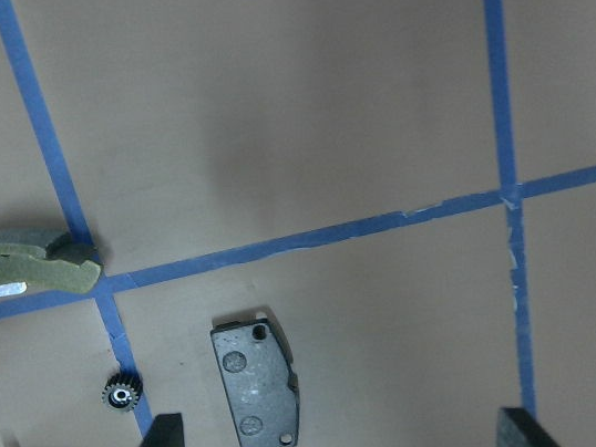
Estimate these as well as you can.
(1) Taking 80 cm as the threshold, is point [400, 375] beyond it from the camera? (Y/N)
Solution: N.
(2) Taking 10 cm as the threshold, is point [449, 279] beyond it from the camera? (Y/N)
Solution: Y.
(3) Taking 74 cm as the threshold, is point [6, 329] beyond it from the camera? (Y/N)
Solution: N.
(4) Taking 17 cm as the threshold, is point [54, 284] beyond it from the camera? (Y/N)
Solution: Y.
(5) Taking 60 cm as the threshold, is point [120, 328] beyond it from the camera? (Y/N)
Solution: N.
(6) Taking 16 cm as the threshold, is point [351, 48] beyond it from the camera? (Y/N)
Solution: Y.
